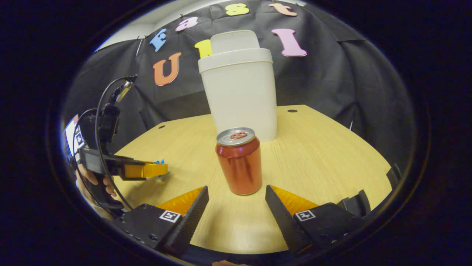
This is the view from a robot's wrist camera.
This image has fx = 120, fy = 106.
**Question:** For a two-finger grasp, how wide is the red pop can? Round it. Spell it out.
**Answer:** two inches

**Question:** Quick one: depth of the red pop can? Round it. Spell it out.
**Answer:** six inches

